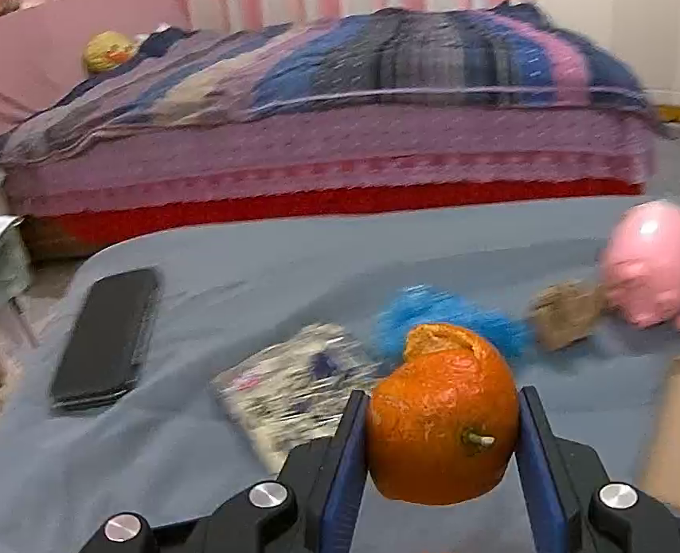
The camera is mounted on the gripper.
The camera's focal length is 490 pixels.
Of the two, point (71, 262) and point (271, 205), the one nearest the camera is point (271, 205).
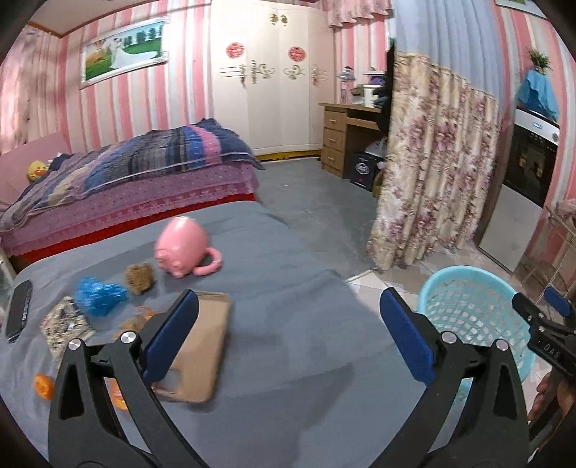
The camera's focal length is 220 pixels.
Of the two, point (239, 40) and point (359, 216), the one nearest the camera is point (359, 216).
